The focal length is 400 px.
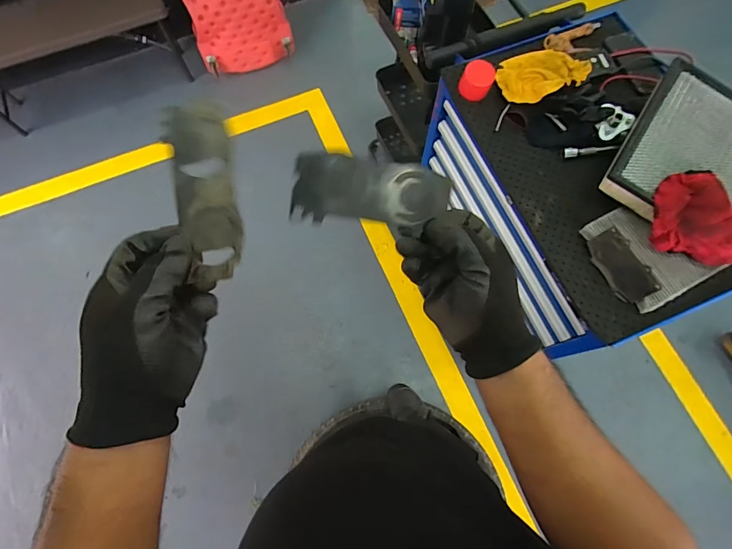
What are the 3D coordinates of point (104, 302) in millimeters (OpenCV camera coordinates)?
(-179, 19, 273)

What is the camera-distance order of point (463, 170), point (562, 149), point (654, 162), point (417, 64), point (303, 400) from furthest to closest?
point (303, 400) > point (417, 64) > point (463, 170) > point (562, 149) > point (654, 162)

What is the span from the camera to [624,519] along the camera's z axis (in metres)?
0.304

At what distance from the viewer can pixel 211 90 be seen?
2310 mm

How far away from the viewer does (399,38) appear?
1290mm

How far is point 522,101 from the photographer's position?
0.843 metres

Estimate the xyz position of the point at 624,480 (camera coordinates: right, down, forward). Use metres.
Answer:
(0.207, 0.165, 0.319)

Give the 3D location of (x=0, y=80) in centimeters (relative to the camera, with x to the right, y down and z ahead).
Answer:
(-186.5, -98.9, 203.5)

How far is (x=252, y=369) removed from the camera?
1653mm

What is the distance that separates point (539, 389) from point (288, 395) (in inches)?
56.69

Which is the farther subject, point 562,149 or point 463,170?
point 463,170

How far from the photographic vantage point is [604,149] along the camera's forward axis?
2.710 ft

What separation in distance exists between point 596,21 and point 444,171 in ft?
1.588

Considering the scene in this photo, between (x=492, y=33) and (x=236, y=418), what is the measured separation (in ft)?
5.193

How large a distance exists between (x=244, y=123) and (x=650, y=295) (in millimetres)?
1914

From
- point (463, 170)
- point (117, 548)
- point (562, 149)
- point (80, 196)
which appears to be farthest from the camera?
point (80, 196)

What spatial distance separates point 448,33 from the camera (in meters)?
1.124

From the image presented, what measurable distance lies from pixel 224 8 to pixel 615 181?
207.8cm

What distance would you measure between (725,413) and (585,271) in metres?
1.664

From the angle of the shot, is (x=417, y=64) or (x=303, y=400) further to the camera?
(x=303, y=400)

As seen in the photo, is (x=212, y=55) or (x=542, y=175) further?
(x=212, y=55)

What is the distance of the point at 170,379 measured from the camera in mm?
280

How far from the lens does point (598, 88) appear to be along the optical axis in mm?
875
